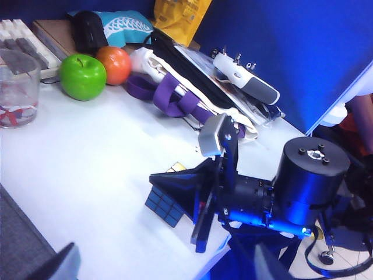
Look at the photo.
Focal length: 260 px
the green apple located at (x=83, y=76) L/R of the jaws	left
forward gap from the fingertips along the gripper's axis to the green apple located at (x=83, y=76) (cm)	38.9
